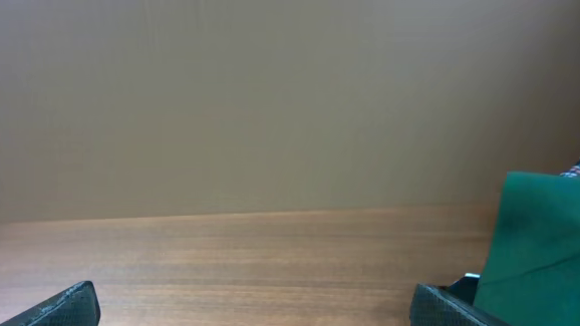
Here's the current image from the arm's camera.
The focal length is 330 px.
The separation between the fingertips and the green cloth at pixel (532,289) measures 212 millimeters.
